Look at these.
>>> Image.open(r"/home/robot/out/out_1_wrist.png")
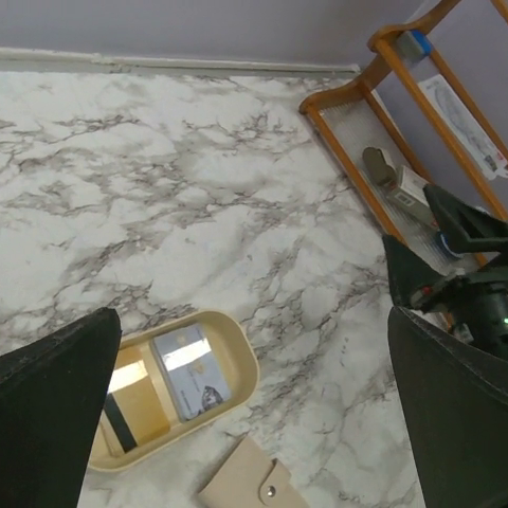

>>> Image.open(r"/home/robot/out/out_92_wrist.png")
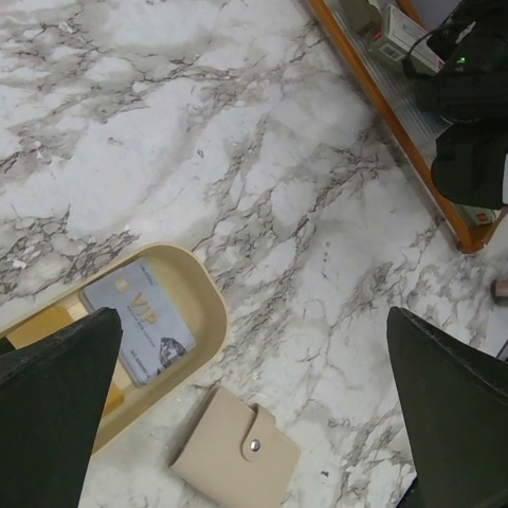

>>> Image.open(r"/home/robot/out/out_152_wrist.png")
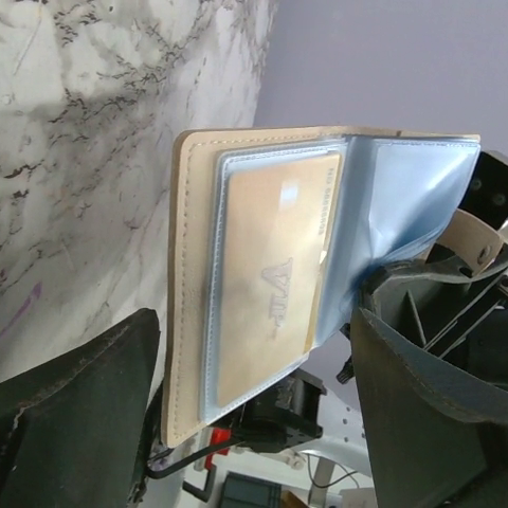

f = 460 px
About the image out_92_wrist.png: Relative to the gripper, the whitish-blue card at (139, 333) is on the left.
